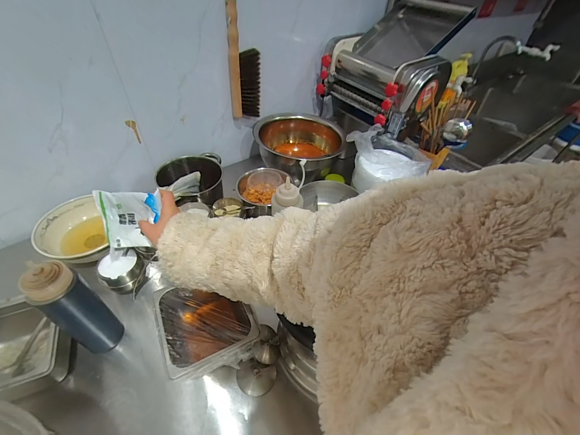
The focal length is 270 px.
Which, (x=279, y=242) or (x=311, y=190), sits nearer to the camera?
(x=279, y=242)

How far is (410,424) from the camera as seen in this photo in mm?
103

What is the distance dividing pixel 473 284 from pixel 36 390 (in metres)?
0.673

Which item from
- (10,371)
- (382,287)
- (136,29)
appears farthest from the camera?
(136,29)

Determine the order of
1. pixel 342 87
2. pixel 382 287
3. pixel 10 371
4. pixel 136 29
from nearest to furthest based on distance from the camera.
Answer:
1. pixel 382 287
2. pixel 10 371
3. pixel 136 29
4. pixel 342 87

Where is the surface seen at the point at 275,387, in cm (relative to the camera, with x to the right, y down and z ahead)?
(-2.7, 32.7, 51.7)

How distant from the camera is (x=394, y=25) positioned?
92.6 centimetres

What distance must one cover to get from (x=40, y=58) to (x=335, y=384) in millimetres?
797

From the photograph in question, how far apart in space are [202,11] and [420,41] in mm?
753

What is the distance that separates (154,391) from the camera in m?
0.490

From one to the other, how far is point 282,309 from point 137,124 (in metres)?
0.671

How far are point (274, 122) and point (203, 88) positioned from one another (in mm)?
246

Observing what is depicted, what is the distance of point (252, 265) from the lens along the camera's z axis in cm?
36.0

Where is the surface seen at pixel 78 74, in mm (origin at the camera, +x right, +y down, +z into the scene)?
(-481, -326, 611)

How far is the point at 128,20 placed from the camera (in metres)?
0.634

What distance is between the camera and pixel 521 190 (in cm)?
15.4

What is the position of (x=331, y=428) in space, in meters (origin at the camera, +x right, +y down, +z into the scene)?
(0.038, 0.193, 0.246)

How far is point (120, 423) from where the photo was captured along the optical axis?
454 mm

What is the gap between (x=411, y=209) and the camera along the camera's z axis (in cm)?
19.3

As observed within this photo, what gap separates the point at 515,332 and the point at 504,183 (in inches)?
3.95

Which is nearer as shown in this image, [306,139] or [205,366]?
[205,366]

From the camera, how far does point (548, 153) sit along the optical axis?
81.61 inches
